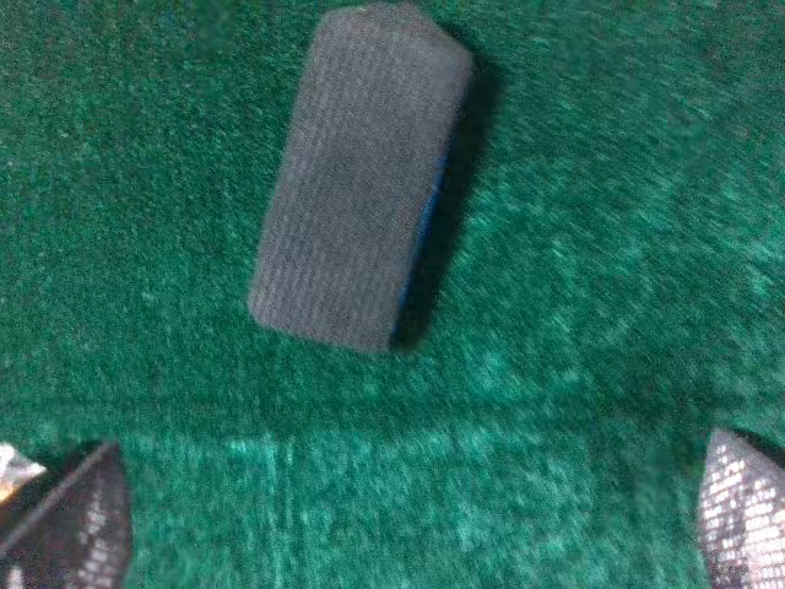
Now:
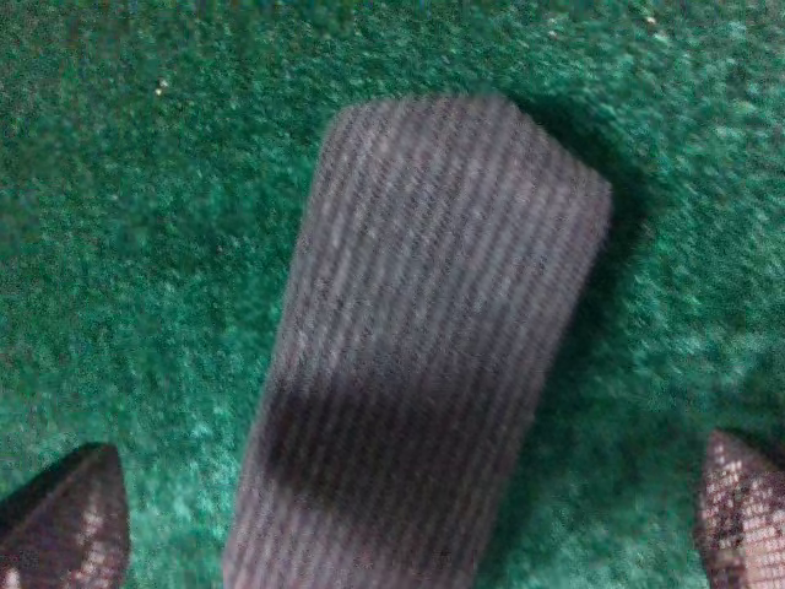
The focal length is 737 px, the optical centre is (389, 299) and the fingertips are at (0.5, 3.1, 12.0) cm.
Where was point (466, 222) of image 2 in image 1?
[392, 66]
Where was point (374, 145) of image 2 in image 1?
[344, 27]
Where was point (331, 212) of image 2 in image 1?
[319, 63]
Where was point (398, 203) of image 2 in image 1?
[355, 55]
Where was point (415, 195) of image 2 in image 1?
[364, 51]
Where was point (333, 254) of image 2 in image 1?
[319, 86]
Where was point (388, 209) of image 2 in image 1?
[350, 59]
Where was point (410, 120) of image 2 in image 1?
[362, 14]
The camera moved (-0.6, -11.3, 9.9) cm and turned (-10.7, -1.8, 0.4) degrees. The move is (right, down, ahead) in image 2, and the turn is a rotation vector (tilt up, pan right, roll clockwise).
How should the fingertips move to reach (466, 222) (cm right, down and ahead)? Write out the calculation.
Match in image 1: (392, 66)
Lens distortion: small
Corrected for the turn = (392, 66) rotated by (10.7, 1.8, -0.4) degrees = (414, -97)
Shift in y = -97 - 222 = -319 px
Pixels from centre = -97 - 299 = -396 px
Depth = (focal length * move down - pixels from centre * move ahead) / shift = (737 * (-11.3) - (-396) * 9.9) / (-319) = (-8328.1 - (-3920.4)) / (-319) = -4407.7 / (-319) = 13.8 cm
Right of the camera = (x - centre x) * depth / focal length = (466 - 389) * 13.8 / 737 = 1.4 cm
Down from the camera = (y - centre y) * depth / focal length = (222 - 299) * 13.8 / 737 = -1.4 cm
From the fingertips = (right, down, depth) - fingertips = (1.4, -1.4, 13.8) - (0.5, 3.1, 12.0) = (0.9, -4.5, 1.8) cm
Between the fingers? no
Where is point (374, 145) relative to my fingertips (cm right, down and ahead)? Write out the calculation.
Match in image 1: (344, 27)
Lens distortion: small
Corrected for the turn = (344, 27) rotated by (10.7, 1.8, -0.4) degrees = (362, -142)
Shift in y = -142 - 145 = -287 px
Pixels from centre = -142 - 299 = -441 px
Depth = (focal length * move down - pixels from centre * move ahead) / shift = (737 * (-11.3) - (-441) * 9.9) / (-287) = (-8328.1 - (-4365.9)) / (-287) = -3962.2 / (-287) = 13.8 cm
Right of the camera = (x - centre x) * depth / focal length = (374 - 389) * 13.8 / 737 = -0.3 cm
Down from the camera = (y - centre y) * depth / focal length = (145 - 299) * 13.8 / 737 = -2.9 cm
From the fingertips = (right, down, depth) - fingertips = (-0.3, -2.9, 13.8) - (0.5, 3.1, 12.0) = (-0.8, -6.0, 1.8) cm
Between the fingers? no
